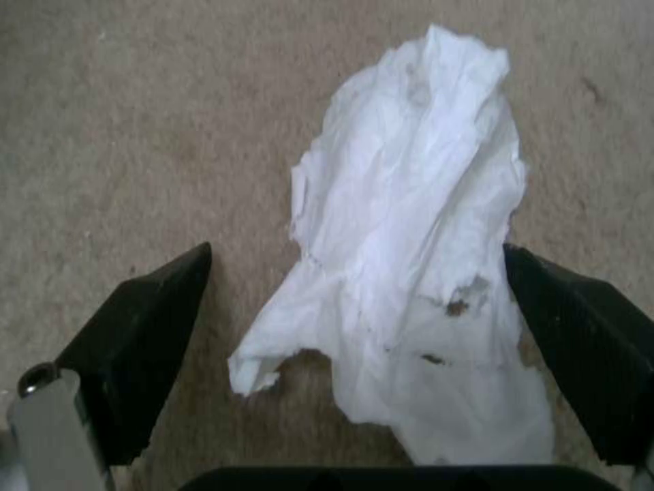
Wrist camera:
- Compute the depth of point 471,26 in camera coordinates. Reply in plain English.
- Point 471,26 is at a depth of 0.153 m.
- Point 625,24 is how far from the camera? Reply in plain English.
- The distance from the camera to point 625,24 is 0.157 m.
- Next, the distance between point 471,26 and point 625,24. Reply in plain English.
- The straight-line distance between point 471,26 and point 625,24 is 0.075 m.
